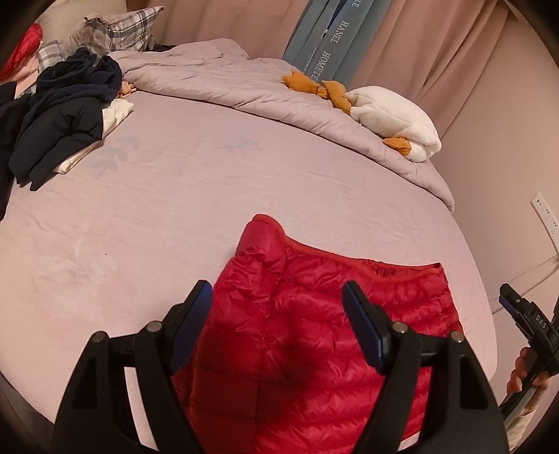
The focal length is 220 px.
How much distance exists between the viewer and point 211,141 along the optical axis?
0.437 m

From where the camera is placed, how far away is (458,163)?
3.445ft

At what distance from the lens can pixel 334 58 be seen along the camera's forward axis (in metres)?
0.956

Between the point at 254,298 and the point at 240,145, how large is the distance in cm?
38.9

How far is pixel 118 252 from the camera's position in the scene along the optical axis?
8.75 inches

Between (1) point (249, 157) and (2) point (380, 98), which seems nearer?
(1) point (249, 157)

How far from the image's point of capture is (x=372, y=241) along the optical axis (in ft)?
1.364

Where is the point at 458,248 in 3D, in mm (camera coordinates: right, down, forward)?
(647, 72, 574)

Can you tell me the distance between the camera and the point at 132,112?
0.415m

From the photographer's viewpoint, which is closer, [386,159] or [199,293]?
[199,293]

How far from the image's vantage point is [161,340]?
0.063m

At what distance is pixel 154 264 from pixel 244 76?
30.36 inches

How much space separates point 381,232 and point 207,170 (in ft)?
1.276

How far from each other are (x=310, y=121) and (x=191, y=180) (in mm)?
448

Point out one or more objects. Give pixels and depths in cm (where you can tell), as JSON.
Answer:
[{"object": "bed", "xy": [146, 195], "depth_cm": 29.3}, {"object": "white plush goose", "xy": [394, 118], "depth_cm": 67.3}, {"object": "grey duvet", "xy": [244, 87], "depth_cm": 58.0}, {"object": "red jacket", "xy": [314, 335]}, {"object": "plaid pillow", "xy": [115, 27]}]

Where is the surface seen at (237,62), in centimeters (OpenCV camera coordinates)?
(-20.8, -81.6, 80.7)

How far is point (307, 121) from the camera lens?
614 millimetres
